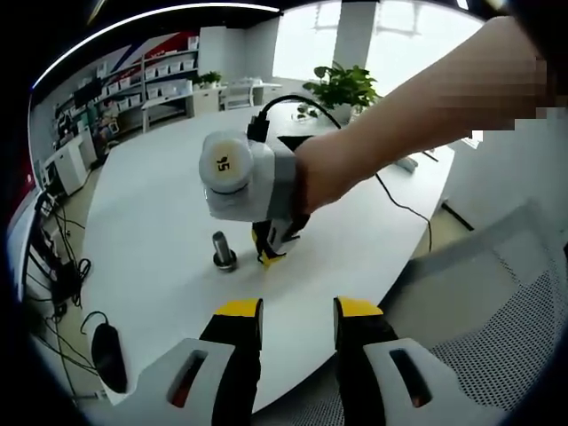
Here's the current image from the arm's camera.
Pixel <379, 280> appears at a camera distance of 27.6 centimetres.
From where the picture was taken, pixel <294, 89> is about 332.3 centimetres away.
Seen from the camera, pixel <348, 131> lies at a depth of 14.8 centimetres.
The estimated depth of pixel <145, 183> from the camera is 40.0 centimetres.
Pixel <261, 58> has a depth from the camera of 355.7 centimetres.
